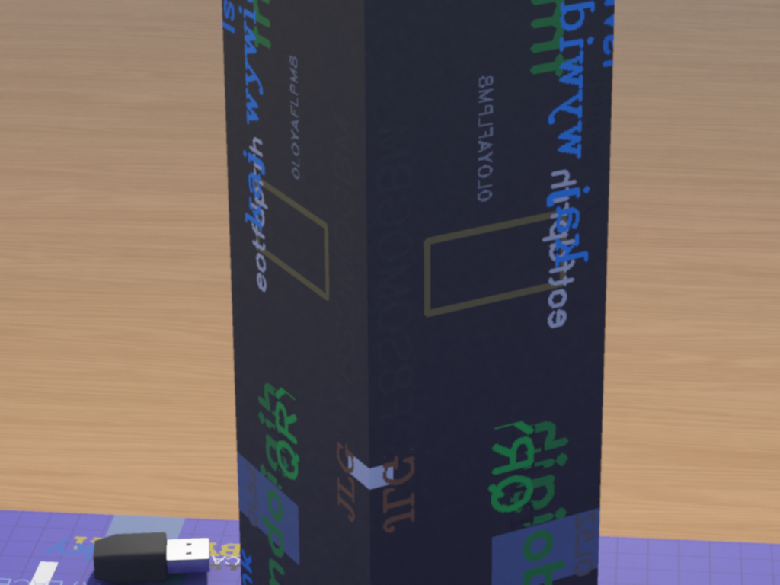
**Estimate the distance that separates the plug at x=148, y=557 and point x=544, y=362. Reply in plain English.**
The actual distance between the plug at x=148, y=557 and point x=544, y=362 is close to 0.159 m.

**Let me know the depth of the plug at x=148, y=557. Reply in plain English.**
The plug at x=148, y=557 has a depth from the camera of 0.704 m.

**I want to know how far point x=544, y=362 is from the camera. Reply in plain English.**
The z-distance from the camera to point x=544, y=362 is 0.599 m.

**What's the range from the camera to point x=303, y=331? Reply in plain English.**
The distance from the camera to point x=303, y=331 is 0.602 m.

**How far does the camera sit from point x=494, y=341? Reply in plain English.**
In this image, the depth of point x=494, y=341 is roughly 0.589 m.

**what depth is point x=68, y=136 at
Reply in plain English.**
The image puts point x=68, y=136 at a depth of 3.612 m.

**From where this photo was taken, how far away is point x=280, y=444? Reply in plain English.**
The estimated depth of point x=280, y=444 from the camera is 0.627 m.

